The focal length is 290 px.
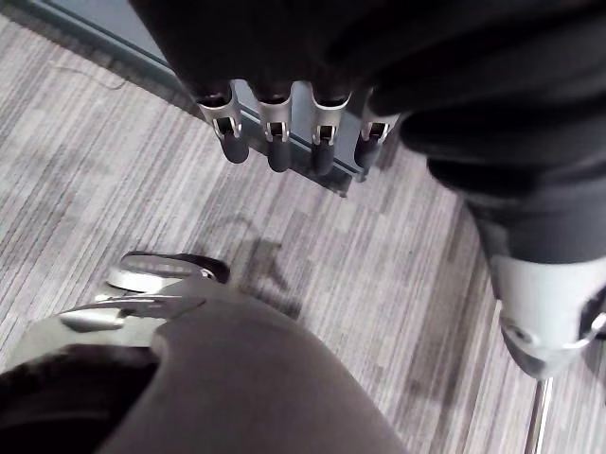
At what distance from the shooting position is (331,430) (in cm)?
9.9

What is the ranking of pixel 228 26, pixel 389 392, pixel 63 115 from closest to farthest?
pixel 228 26 < pixel 63 115 < pixel 389 392

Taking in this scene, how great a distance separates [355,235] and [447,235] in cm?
26.1

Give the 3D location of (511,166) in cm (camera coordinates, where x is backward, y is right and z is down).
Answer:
(-6.4, 4.4, -1.5)

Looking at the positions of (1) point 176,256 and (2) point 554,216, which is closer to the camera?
(2) point 554,216

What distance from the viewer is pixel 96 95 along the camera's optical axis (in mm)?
530

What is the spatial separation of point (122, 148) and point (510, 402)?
3.588 ft

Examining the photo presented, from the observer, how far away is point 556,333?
96mm

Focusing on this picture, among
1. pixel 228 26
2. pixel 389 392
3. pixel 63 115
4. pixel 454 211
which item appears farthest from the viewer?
pixel 454 211

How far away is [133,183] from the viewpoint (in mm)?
538

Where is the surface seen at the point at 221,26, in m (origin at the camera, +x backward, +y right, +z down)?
(-0.066, -0.021, -0.048)

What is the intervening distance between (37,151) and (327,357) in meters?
0.632

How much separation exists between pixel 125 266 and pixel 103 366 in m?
0.476

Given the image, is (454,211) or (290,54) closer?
(290,54)

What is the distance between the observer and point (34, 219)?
487 millimetres

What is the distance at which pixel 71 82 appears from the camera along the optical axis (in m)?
0.518

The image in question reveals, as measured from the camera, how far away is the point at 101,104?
532mm

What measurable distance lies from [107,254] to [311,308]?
401mm

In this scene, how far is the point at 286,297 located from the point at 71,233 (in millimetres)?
405

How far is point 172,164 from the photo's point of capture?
0.560 m

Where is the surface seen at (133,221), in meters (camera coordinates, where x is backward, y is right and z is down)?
(-0.534, -0.331, -0.025)

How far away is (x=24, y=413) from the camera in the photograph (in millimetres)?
93
